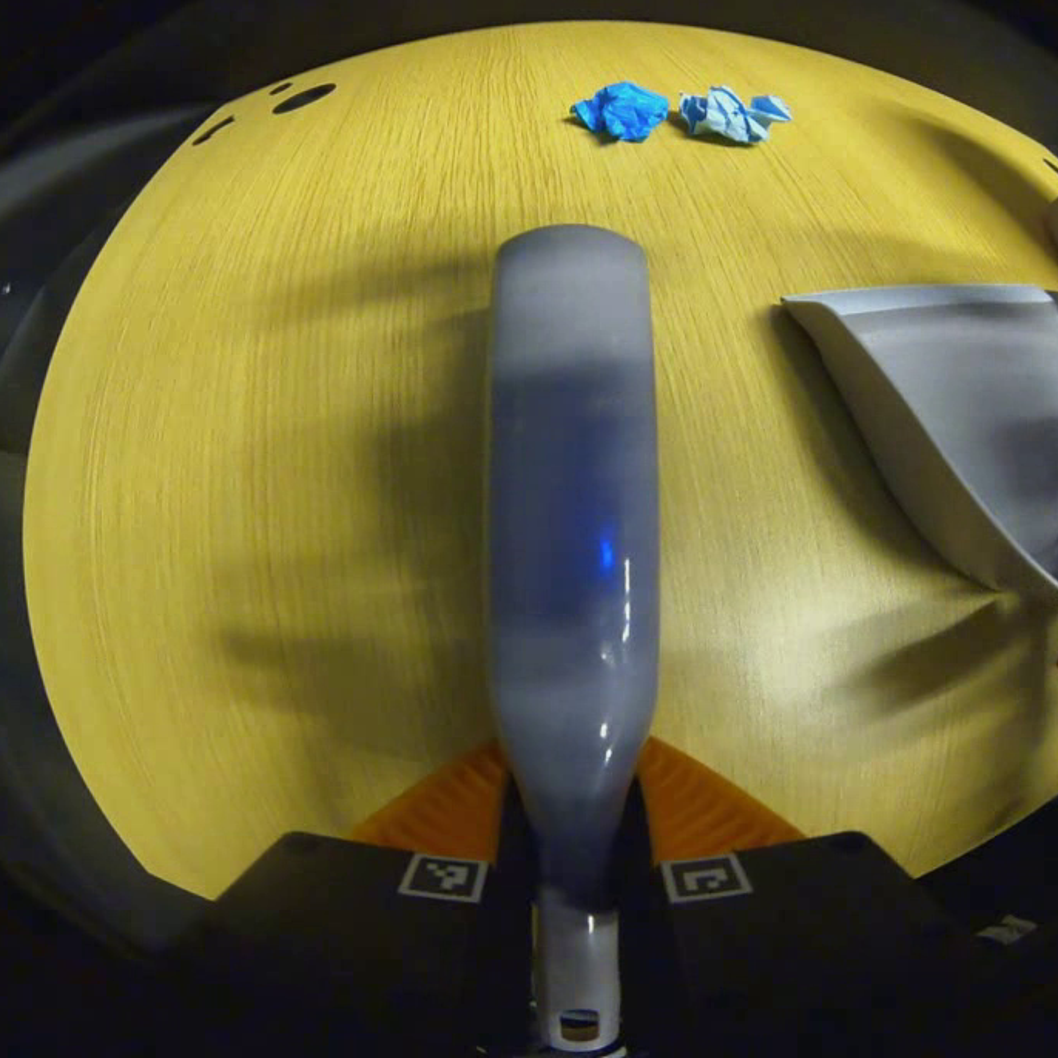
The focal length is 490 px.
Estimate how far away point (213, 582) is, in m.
0.146
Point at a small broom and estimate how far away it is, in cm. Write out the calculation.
Position in the image: (572, 503)
Edge pixels: (491, 641), (657, 641)
Apparent size = 657 - 491 = 166 px
Physical size: about 3.9 cm
Depth = focal length * physical size / apparent size = 490 * 3.9 / 166 = 11.5 cm
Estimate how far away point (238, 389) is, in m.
0.156
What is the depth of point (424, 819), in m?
0.084
